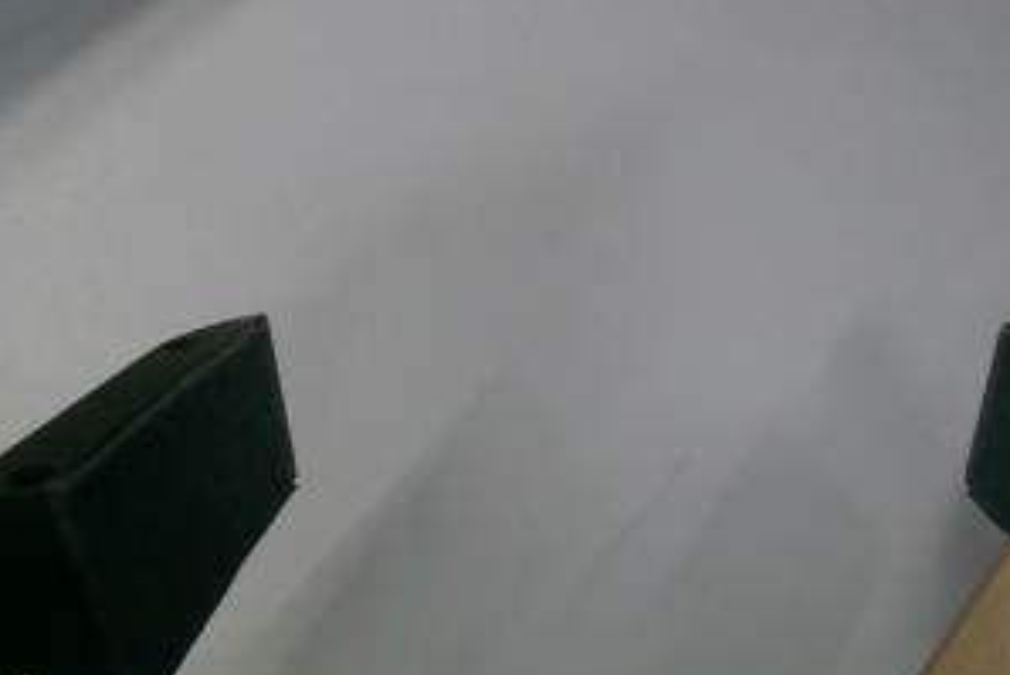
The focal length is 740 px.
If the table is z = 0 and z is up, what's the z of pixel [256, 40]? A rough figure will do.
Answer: 0 mm
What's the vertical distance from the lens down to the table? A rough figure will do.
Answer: 115 mm
